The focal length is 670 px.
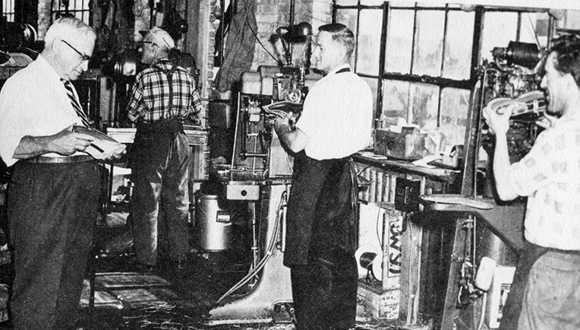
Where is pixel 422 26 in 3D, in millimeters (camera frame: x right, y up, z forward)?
(999, 1039, 5047)

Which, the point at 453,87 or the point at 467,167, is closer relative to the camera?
the point at 467,167

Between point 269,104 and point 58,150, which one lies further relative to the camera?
point 269,104

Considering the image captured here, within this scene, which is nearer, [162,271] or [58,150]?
[58,150]

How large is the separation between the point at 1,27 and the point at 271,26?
2.68m

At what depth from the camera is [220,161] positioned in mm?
6504

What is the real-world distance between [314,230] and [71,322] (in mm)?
1434

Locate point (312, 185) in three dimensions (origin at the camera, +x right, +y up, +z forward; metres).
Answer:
(0.13, -0.12, 3.91)

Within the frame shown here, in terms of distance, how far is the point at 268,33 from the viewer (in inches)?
257

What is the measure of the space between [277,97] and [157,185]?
143cm

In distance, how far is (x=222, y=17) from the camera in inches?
280

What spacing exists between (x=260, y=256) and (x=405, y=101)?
1782mm

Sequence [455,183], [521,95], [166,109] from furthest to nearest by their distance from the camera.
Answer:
[166,109] → [455,183] → [521,95]

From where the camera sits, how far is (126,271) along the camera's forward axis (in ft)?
17.9

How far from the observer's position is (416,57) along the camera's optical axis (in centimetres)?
516

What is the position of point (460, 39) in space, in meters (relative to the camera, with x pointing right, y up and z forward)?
(1.18, 0.86, 4.62)

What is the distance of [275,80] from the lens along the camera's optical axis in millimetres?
4691

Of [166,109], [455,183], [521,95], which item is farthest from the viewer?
[166,109]

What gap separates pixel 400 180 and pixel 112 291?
223 centimetres

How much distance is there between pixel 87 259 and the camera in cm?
352

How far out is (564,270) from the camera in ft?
8.38

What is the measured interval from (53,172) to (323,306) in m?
1.72

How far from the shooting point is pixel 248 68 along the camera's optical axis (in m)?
6.54
